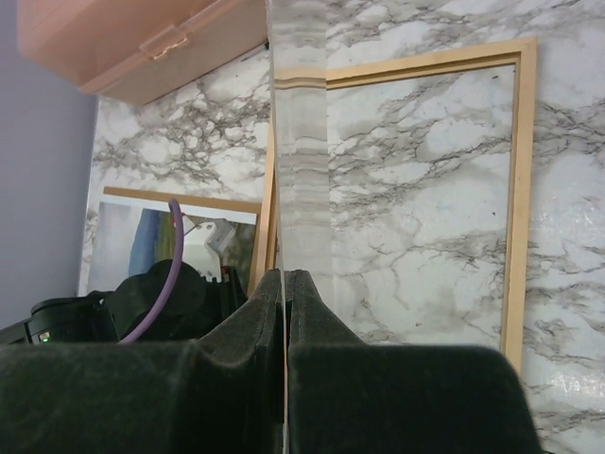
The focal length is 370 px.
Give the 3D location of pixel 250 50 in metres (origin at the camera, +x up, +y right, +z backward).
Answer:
(0.288, -0.089, -0.597)

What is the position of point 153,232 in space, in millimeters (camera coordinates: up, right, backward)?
(-6, -272, -664)

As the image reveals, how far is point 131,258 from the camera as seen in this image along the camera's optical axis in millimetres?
687

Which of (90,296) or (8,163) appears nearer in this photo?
(90,296)

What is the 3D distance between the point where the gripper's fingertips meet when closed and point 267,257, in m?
0.403

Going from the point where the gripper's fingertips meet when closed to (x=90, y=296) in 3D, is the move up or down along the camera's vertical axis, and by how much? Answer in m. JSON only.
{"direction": "down", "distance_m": 0.048}

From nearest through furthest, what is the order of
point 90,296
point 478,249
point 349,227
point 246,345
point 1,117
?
point 246,345
point 90,296
point 478,249
point 349,227
point 1,117

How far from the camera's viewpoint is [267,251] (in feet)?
1.803

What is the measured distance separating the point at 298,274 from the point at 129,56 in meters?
0.564

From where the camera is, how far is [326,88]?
528 millimetres

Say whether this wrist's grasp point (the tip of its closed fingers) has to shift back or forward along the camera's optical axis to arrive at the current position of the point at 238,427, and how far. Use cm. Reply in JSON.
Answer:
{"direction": "back", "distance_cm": 9.4}

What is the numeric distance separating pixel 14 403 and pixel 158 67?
649 millimetres

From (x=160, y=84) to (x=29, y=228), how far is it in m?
0.397

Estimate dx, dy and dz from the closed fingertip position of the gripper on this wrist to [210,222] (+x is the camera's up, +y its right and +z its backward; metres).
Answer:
(0.027, -0.106, -0.291)

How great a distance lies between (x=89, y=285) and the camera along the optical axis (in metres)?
0.745

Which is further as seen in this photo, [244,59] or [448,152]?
[244,59]

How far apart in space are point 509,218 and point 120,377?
1.456ft

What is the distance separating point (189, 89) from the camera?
660mm

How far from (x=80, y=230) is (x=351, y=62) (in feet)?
2.226

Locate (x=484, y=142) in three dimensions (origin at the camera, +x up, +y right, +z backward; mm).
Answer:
(100, 206, -423)

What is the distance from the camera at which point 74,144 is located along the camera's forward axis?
0.798m

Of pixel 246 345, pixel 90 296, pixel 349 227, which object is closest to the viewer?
pixel 246 345

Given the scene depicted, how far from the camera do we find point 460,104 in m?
0.439

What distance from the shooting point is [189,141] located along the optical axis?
649 millimetres

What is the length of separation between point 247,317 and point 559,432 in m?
0.424

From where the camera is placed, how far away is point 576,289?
14.59 inches

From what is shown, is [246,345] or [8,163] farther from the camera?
[8,163]
